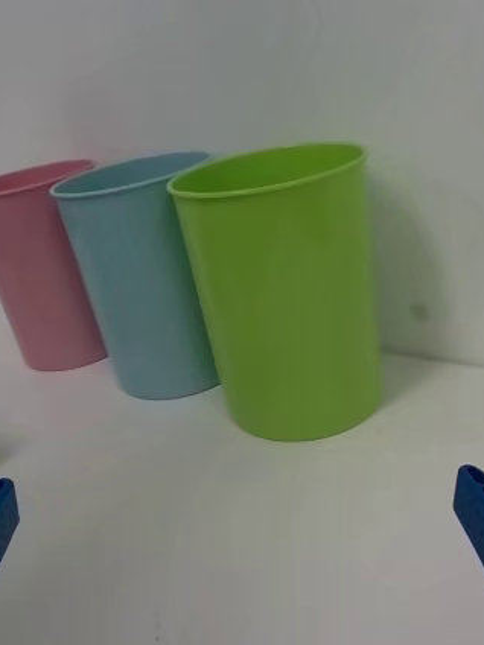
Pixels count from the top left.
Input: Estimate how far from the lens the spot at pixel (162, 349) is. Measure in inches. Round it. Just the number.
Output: 23
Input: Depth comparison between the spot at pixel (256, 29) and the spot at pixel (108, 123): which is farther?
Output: spot at pixel (108, 123)
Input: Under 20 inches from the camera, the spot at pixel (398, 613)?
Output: yes
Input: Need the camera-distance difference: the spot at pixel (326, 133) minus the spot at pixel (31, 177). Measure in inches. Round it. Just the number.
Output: -8
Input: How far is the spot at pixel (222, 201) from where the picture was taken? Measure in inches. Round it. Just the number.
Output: 17
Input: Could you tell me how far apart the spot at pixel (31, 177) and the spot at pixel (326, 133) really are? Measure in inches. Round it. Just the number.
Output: 16
